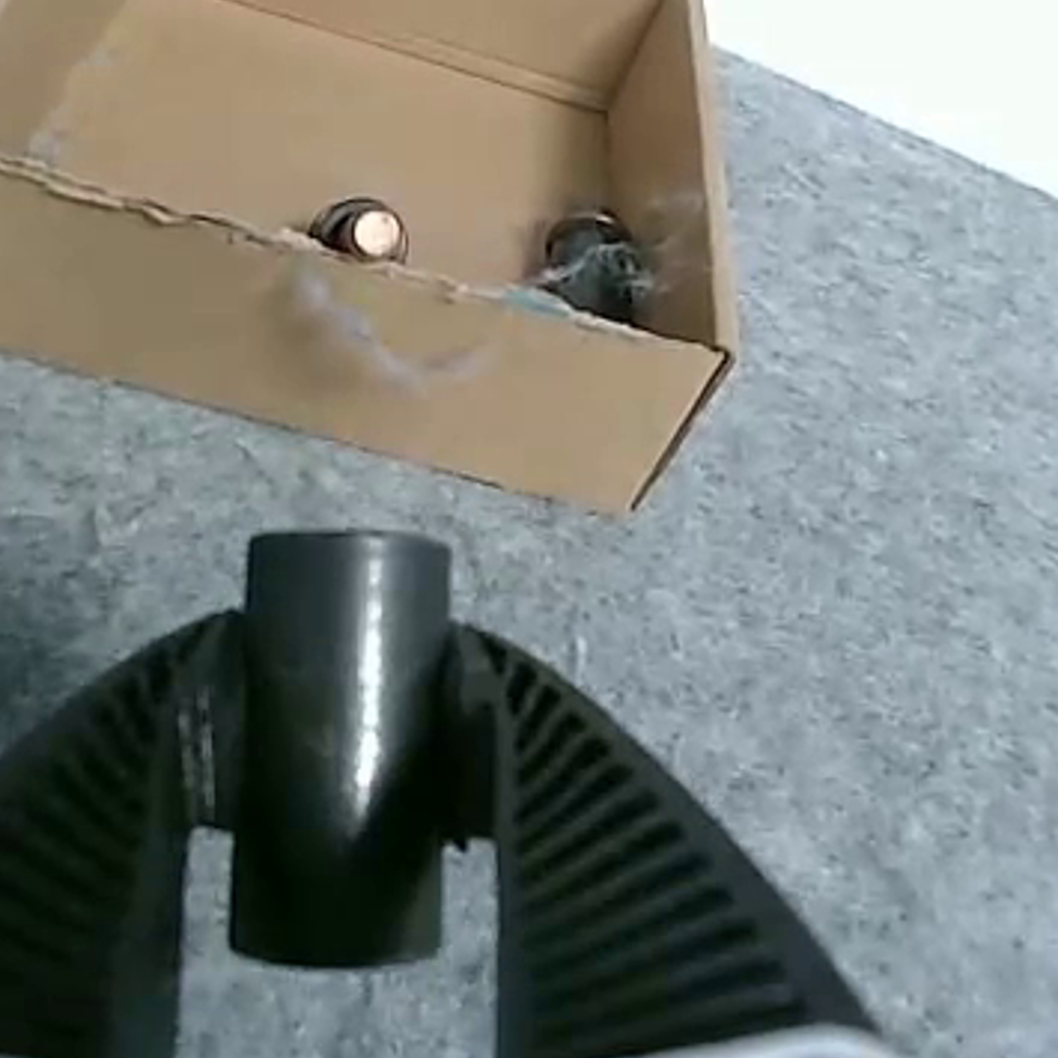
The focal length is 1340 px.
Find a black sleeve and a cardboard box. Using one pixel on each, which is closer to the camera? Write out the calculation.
Black sleeve: pixel (338, 835), depth ≈ 11.6 cm
Cardboard box: pixel (290, 323), depth ≈ 24.5 cm
Compare the depths: 11.6 < 24.5
Closer to the camera: black sleeve
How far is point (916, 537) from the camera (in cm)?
30.0
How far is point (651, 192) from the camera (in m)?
0.316
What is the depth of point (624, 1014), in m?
0.081
